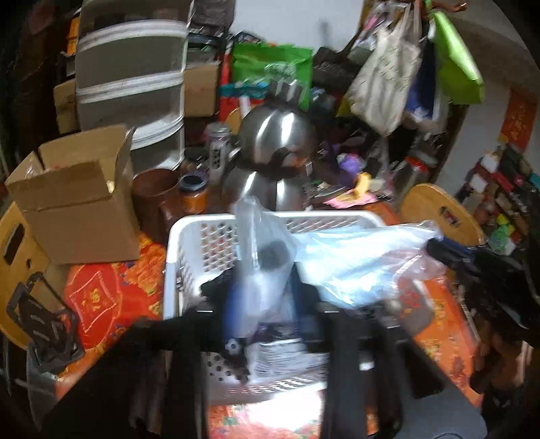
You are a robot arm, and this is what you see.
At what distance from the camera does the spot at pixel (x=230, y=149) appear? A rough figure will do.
Maybe 45 cm.

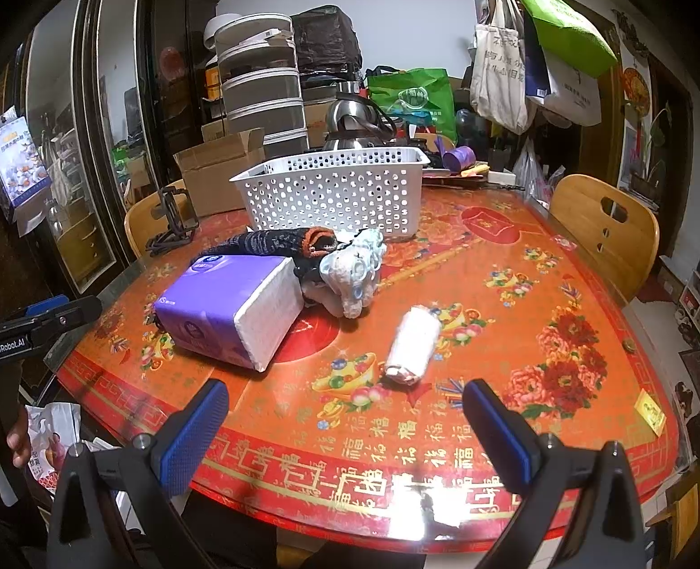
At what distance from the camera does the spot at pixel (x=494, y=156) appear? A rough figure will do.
Maybe 67 cm.

